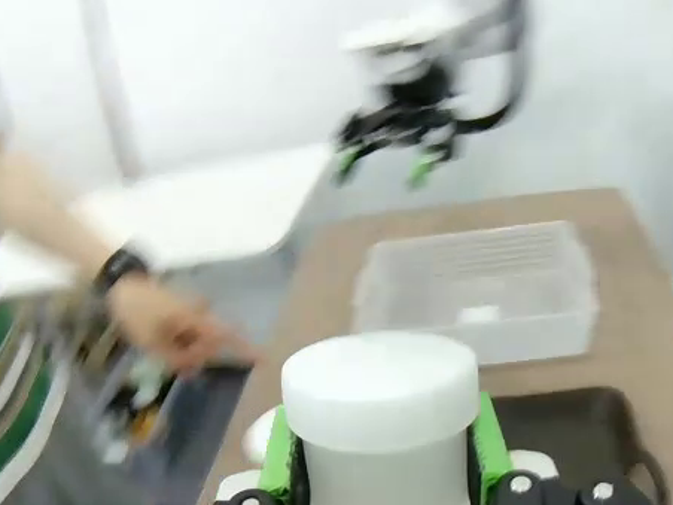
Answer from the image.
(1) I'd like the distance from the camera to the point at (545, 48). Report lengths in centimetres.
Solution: Roughly 130.4 centimetres from the viewpoint.
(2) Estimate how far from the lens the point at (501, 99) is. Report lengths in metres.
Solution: The depth is 1.408 metres.
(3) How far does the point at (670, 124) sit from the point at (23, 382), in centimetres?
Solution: Looks like 164.1 centimetres.
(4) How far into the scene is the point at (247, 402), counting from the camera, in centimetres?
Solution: I'd estimate 66.1 centimetres.
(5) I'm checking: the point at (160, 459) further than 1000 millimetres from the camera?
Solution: Yep.
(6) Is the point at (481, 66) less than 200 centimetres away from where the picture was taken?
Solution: Yep.
